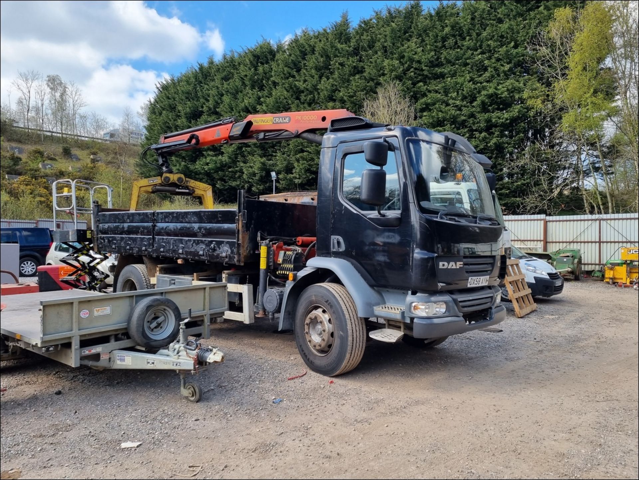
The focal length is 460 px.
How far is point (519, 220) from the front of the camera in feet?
59.7

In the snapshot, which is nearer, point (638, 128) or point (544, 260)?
point (638, 128)

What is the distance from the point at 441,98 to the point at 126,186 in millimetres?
16699

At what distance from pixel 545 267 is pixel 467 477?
9.19 m

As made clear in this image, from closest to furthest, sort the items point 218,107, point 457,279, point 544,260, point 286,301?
1. point 457,279
2. point 286,301
3. point 544,260
4. point 218,107

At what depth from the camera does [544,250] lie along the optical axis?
17.2 m

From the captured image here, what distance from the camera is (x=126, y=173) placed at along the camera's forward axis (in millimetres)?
27281

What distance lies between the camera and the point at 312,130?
7.28 meters

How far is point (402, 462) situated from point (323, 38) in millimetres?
25605

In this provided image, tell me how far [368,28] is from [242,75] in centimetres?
824

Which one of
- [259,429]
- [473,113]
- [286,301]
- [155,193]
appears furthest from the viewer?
[473,113]

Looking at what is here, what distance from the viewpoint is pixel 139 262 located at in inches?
335

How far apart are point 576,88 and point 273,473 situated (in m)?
18.4

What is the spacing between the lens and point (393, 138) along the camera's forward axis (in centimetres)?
492

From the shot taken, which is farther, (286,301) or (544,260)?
(544,260)

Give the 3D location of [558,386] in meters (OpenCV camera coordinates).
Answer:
(2.67, 1.63, 5.07)

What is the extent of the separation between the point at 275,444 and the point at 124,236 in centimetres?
597

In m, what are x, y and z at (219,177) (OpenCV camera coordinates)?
(-5.92, -3.70, 26.97)

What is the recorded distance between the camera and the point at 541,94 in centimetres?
1912

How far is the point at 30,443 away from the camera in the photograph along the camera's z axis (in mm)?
3533

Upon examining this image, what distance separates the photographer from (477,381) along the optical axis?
520 cm

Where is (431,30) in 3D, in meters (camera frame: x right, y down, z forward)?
(5.53, -10.36, 22.59)

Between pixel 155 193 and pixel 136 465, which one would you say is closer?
pixel 136 465
